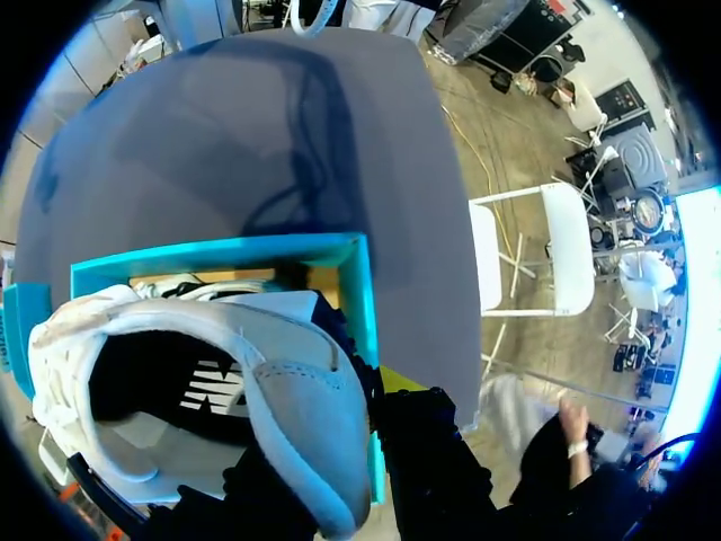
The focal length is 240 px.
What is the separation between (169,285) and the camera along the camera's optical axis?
0.751 ft

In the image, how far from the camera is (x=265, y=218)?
316mm

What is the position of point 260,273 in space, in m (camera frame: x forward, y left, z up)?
(0.303, 0.132, 0.004)

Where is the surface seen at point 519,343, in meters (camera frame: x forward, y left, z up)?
(1.338, -1.124, -0.468)

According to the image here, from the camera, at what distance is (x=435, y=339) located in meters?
0.355

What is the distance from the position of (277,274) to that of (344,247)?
143 millimetres

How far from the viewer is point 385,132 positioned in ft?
1.198

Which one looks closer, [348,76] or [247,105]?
[247,105]

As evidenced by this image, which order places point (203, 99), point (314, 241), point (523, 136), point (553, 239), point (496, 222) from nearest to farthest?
point (314, 241) < point (203, 99) < point (553, 239) < point (496, 222) < point (523, 136)

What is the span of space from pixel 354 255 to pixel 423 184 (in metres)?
0.236

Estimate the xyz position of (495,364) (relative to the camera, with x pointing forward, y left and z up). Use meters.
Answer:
(1.277, -0.878, -0.569)

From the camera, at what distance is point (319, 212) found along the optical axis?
33.2 centimetres

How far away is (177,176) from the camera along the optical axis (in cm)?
28.7

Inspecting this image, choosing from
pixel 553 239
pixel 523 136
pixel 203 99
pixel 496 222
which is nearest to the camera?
pixel 203 99

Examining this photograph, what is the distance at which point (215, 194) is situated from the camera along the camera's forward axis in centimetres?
30.1

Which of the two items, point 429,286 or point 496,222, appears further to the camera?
point 496,222

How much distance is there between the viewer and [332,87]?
353mm

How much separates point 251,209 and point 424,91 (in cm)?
43.9

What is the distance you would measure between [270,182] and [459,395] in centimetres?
47.1

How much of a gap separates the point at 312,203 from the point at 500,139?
1.918m

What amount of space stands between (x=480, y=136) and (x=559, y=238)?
4.067ft

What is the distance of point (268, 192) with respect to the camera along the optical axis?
319 millimetres

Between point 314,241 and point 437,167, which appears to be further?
point 437,167
